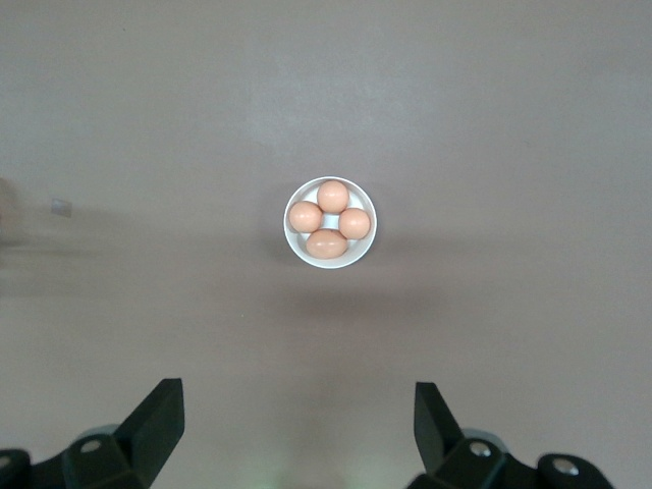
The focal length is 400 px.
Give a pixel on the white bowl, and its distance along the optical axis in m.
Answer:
(361,250), 0.520 m

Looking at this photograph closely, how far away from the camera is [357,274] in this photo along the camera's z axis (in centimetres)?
56.8

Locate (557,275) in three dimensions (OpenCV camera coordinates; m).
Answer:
(0.326, 0.042, 0.556)

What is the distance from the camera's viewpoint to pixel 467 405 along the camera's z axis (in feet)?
1.980

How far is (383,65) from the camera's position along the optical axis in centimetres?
51.0

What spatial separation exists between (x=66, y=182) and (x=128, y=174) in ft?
0.308

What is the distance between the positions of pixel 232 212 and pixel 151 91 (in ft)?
0.639

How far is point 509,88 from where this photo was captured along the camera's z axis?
20.03 inches

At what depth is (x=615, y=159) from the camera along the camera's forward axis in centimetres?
52.1

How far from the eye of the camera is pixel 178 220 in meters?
0.563

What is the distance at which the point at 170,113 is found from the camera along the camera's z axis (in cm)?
53.4

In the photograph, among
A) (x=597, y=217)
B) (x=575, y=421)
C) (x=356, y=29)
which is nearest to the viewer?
(x=356, y=29)

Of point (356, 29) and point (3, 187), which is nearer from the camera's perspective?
point (356, 29)

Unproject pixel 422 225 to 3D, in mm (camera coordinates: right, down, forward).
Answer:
(131, -29, 550)

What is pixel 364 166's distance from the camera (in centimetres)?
53.7

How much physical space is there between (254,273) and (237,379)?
0.571 ft

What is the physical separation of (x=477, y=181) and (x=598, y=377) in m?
0.353

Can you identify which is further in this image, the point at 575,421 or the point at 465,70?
the point at 575,421
